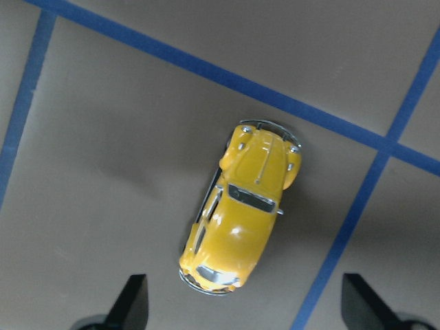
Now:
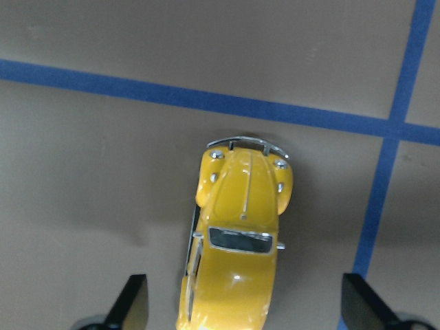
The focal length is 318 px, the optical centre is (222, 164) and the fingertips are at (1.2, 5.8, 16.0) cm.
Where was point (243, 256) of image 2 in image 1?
[251, 209]
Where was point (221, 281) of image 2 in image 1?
[229, 226]
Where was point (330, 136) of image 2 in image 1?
[336, 139]
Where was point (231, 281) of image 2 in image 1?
[236, 228]
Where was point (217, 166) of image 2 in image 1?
[245, 138]
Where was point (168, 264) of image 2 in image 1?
[184, 211]
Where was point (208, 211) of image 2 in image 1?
[230, 172]
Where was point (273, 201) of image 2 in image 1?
[282, 176]
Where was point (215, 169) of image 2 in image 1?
[243, 141]
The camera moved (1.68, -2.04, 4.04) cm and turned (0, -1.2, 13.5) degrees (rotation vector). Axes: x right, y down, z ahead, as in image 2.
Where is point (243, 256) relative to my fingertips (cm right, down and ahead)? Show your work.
Same point in image 1: (251, 209)
Lens distortion: small
Corrected for the turn = (251, 209) rotated by (0, 1.2, -13.5) degrees = (267, 200)
Parallax in y = 200 - 256 = -56 px
Pixels from centre = 200 - 164 = 36 px
Depth = (focal length * move down - pixels from centre * move ahead) / parallax = (318 * (-2.04) - 36 * 4.04) / (-56) = (-648.72 - 145.44) / (-56) = -794.16 / (-56) = 14.2 cm
Right of the camera = (x - centre x) * depth / focal length = (243 - 222) * 14.2 / 318 = 0.9 cm
Down from the camera = (y - centre y) * depth / focal length = (256 - 164) * 14.2 / 318 = 4.1 cm
Offset = (right, down, depth) - fingertips = (0.9, 4.1, 14.2) - (1.2, 5.8, 16.0) = (-0.3, -1.7, -1.8) cm
Is that point where the fingertips would close? no
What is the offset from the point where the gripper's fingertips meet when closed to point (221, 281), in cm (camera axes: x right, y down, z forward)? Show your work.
Same point in image 1: (229, 226)
Lens distortion: small
Corrected for the turn = (229, 226) rotated by (0, 1.2, -13.5) degrees = (250, 222)
Parallax in y = 222 - 281 = -59 px
Pixels from centre = 222 - 164 = 58 px
Depth = (focal length * move down - pixels from centre * move ahead) / parallax = (318 * (-2.04) - 58 * 4.04) / (-59) = (-648.72 - 234.32) / (-59) = -883.04 / (-59) = 15.0 cm
Right of the camera = (x - centre x) * depth / focal length = (221 - 222) * 15.0 / 318 = 0.0 cm
Down from the camera = (y - centre y) * depth / focal length = (281 - 164) * 15.0 / 318 = 5.5 cm
Offset = (right, down, depth) - fingertips = (0.0, 5.5, 15.0) - (1.2, 5.8, 16.0) = (-1.2, -0.3, -1.0) cm
Is that point where the fingertips would close? yes
